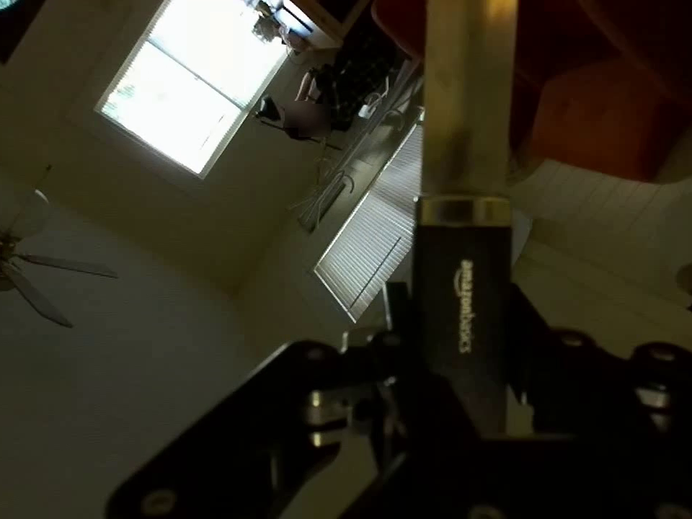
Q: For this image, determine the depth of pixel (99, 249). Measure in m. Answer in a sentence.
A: From the viewpoint of this photo, pixel (99, 249) is 3.53 m away.
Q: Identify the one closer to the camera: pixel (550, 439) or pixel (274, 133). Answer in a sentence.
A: In this photo, of pixel (550, 439) and pixel (274, 133), the one closer to the camera is pixel (550, 439).
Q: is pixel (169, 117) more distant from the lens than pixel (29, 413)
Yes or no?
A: yes
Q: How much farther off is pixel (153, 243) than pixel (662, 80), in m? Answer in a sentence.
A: Seen from the camera, pixel (153, 243) lies further off than pixel (662, 80) by about 2.44 m.
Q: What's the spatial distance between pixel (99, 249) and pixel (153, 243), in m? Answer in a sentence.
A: A string stretched from pixel (99, 249) to pixel (153, 243) would measure 0.51 m.
